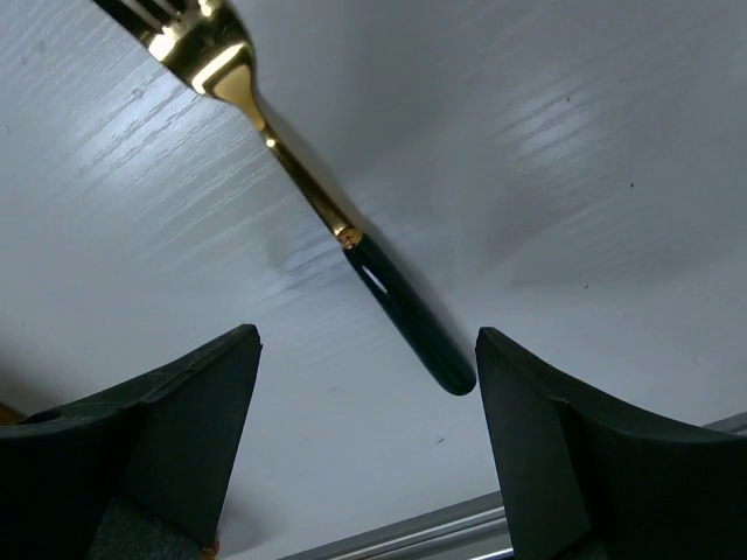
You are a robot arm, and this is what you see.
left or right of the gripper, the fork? Looks like left.
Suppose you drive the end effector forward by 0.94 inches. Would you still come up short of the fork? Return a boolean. True
